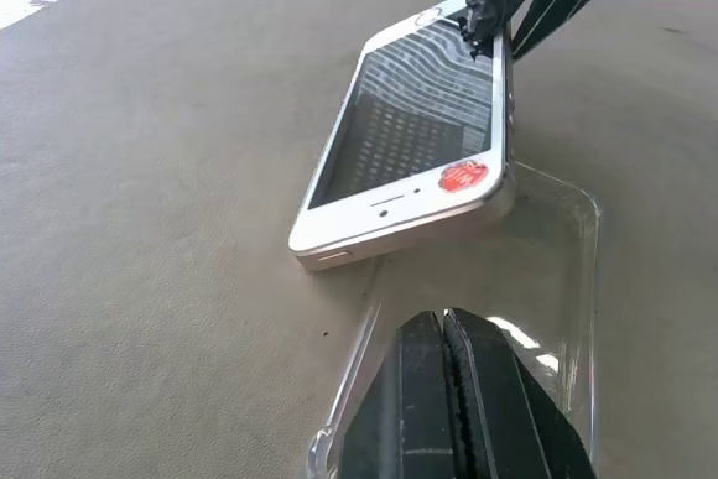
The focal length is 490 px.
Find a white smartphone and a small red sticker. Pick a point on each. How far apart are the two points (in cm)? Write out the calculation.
White smartphone: pixel (414, 167), depth: about 12.3 cm
Small red sticker: pixel (461, 176), depth: about 11.2 cm
Difference in the image plane: about 1.2 cm
Depth difference = 12.3 - 11.2 = 1.1 cm
Total distance = sqrt(difference in the image plane^2 + depth difference^2) = sqrt(1.2^2 + 1.1^2) = 1.6 cm
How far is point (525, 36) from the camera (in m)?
0.154
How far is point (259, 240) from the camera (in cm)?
12.6
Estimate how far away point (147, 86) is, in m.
0.149
